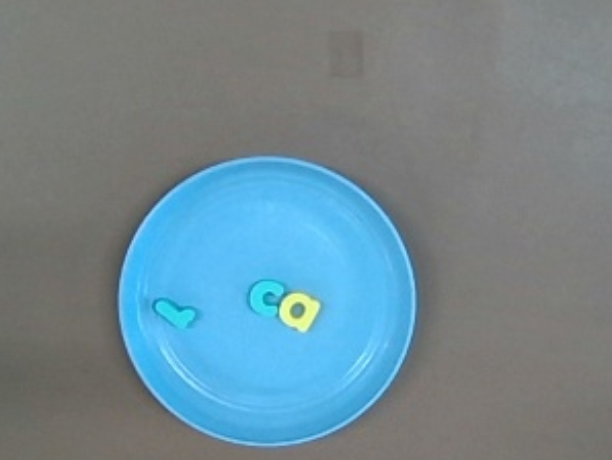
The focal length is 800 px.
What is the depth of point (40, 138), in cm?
52.3
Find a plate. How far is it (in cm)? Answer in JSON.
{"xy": [257, 397], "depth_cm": 56.0}
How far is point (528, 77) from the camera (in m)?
0.54
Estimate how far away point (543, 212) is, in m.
0.56
